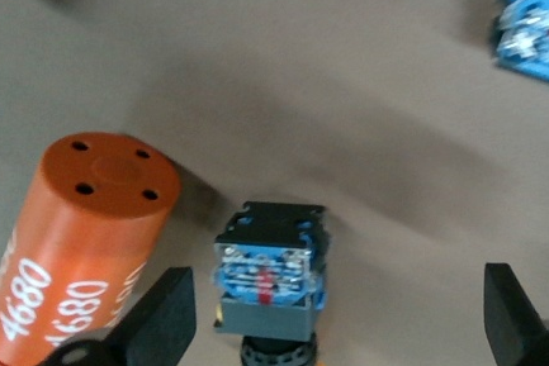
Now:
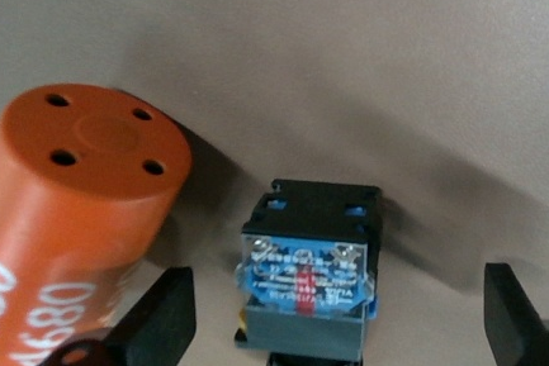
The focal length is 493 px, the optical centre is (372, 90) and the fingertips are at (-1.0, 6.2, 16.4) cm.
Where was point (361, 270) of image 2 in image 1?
[305, 269]
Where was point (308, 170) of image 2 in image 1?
[271, 193]
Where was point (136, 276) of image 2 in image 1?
[139, 277]
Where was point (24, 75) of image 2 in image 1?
[56, 127]
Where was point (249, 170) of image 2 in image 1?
[225, 193]
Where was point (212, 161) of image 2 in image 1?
[197, 186]
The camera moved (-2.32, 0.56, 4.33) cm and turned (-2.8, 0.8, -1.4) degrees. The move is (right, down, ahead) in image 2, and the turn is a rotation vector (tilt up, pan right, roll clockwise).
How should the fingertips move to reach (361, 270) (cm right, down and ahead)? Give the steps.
In image 1: (305, 269)
Lens distortion: small
With the camera's turn undone = (305, 269) rotated by (2.8, -0.8, 1.4) degrees = (295, 241)
Parallax in x = 295 − 361 = -66 px
Pixels from centre = 295 − 372 = -77 px
Depth = (focal length × move right − pixels from centre × move ahead) ÷ parallax = (493 × (-2.32) − (-77) × 4.33) ÷ (-66) = (-1143.76 − (-333.41)) ÷ (-66) = -810.35 ÷ (-66) = 12.3 cm
Right of the camera = (x − centre x) × depth ÷ focal length = (361 − 372) × 12.3 ÷ 493 = -0.3 cm
Down from the camera = (y − centre y) × depth ÷ focal length = (270 − 90) × 12.3 ÷ 493 = 4.5 cm
From the fingertips = (right, down, depth) − fingertips = (-0.3, 4.5, 12.3) − (-1.0, 6.2, 16.4) = (0.7, -1.7, -4.1) cm
Between the fingers? no
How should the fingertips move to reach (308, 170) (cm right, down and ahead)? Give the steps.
In image 1: (271, 193)
Lens distortion: small
With the camera's turn undone = (271, 193) rotated by (2.8, -0.8, 1.4) degrees = (263, 166)
Parallax in x = 263 − 308 = -45 px
Pixels from centre = 263 − 372 = -109 px
Depth = (focal length × move right − pixels from centre × move ahead) ÷ parallax = (493 × (-2.32) − (-109) × 4.33) ÷ (-45) = (-1143.76 − (-471.97)) ÷ (-45) = -671.79 ÷ (-45) = 14.9 cm
Right of the camera = (x − centre x) × depth ÷ focal length = (308 − 372) × 14.9 ÷ 493 = -1.9 cm
Down from the camera = (y − centre y) × depth ÷ focal length = (170 − 90) × 14.9 ÷ 493 = 2.4 cm
From the fingertips = (right, down, depth) − fingertips = (-1.9, 2.4, 14.9) − (-1.0, 6.2, 16.4) = (-0.9, -3.8, -1.5) cm
Between the fingers? no
